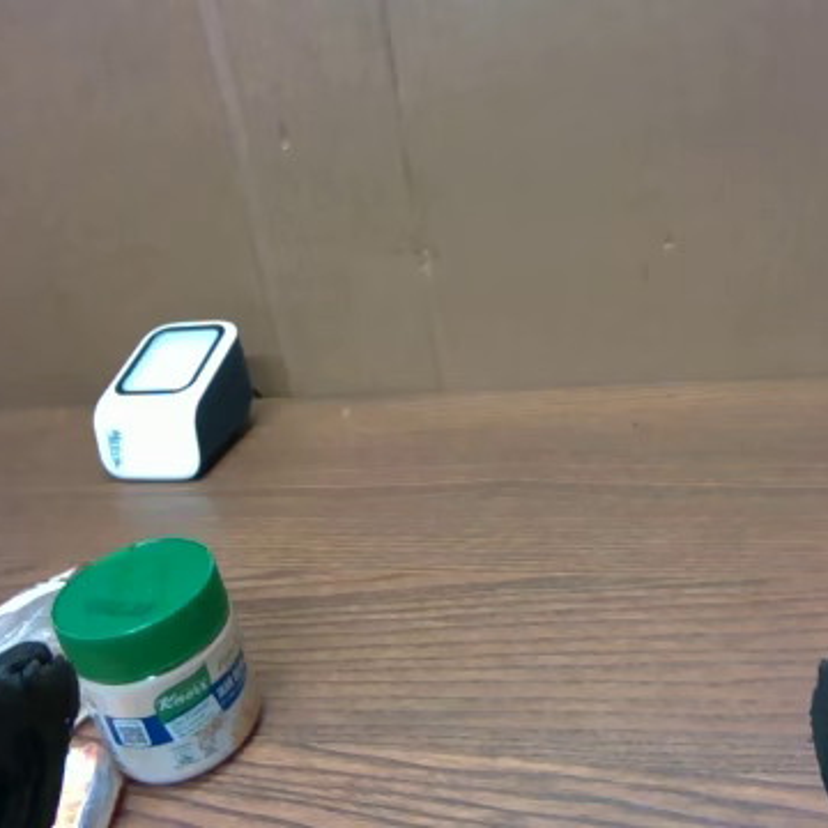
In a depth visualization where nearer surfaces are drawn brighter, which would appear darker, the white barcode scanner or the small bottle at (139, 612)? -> the white barcode scanner
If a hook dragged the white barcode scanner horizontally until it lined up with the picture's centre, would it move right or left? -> right
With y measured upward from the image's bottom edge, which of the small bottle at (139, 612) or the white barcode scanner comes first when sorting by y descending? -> the white barcode scanner
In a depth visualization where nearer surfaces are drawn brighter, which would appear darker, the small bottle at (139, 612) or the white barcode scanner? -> the white barcode scanner
